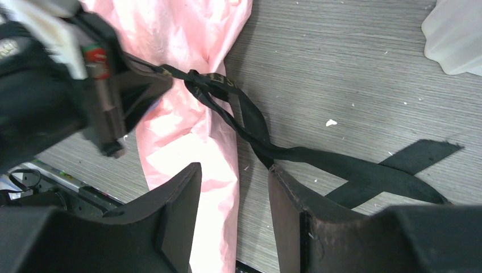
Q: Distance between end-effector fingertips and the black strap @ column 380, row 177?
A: Approx. 16.8 centimetres
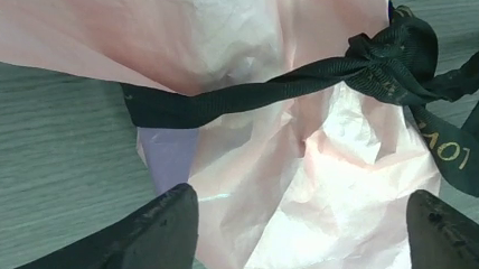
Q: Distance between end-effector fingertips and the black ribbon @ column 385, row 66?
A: Approx. 5.1 centimetres
